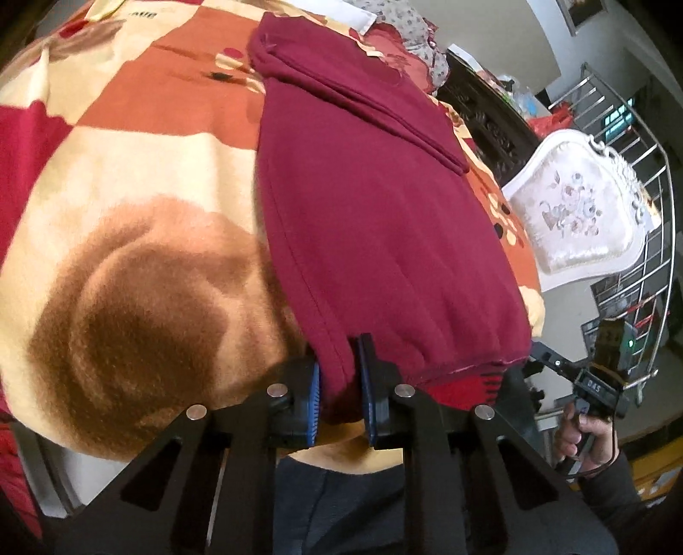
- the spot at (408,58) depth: 791mm
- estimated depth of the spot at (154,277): 88mm
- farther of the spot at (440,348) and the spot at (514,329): The spot at (514,329)
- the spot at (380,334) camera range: 128mm
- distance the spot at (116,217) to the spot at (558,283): 918mm
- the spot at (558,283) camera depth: 587mm
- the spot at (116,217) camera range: 85mm
